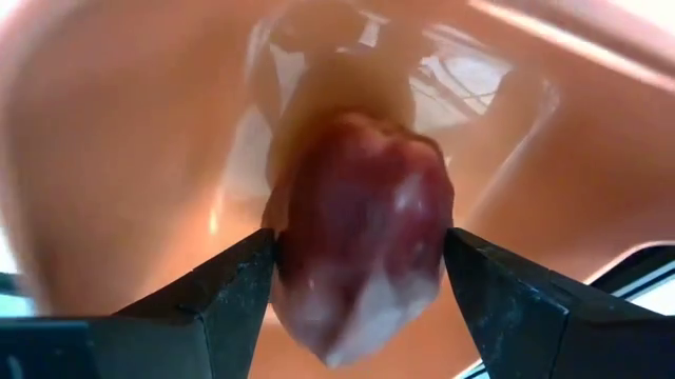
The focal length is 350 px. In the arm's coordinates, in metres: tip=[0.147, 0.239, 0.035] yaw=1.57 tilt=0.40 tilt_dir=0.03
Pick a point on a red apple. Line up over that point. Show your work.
Red apple: pixel (364, 247)
Going straight down, the gripper lands at: (370, 249)
Error right in the image ~ -0.003 m
Error up in the image ~ 0.010 m
Image right, in the arm's axes = (cos(yaw), sin(yaw)) = (cos(1.57), sin(1.57)) = (0.001, 1.000)
Image up, in the arm's axes = (-sin(yaw), cos(yaw)) = (-1.000, 0.001)
Move = error right * image right + error up * image up = -0.003 * (0.001, 1.000) + 0.010 * (-1.000, 0.001) = (-0.010, -0.003) m
Target = tip + move = (0.147, 0.239) + (-0.010, -0.003) = (0.137, 0.236) m
Length of the move = sqrt((-0.010)**2 + (-0.003)**2) = 0.010 m
Already lined up (within 0.02 m)? 0.010 < 0.02, so yes
